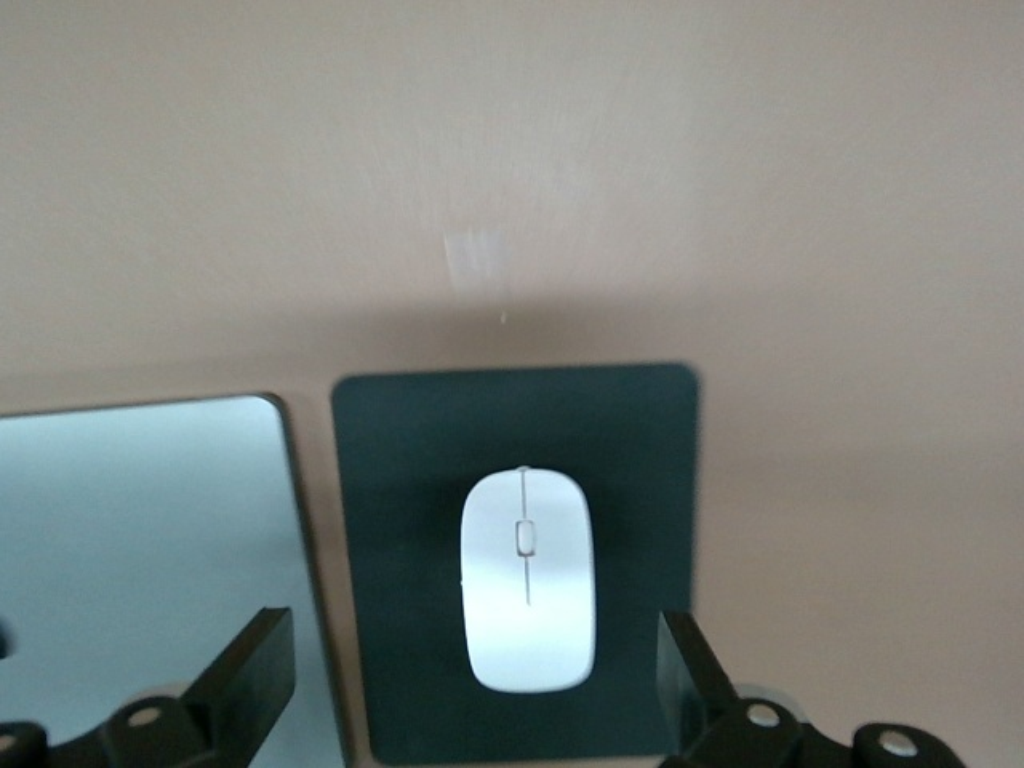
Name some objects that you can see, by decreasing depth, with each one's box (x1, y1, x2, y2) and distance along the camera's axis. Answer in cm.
- dark green mouse pad: [333, 365, 698, 765], 27.7 cm
- white computer mouse: [461, 467, 595, 693], 27.2 cm

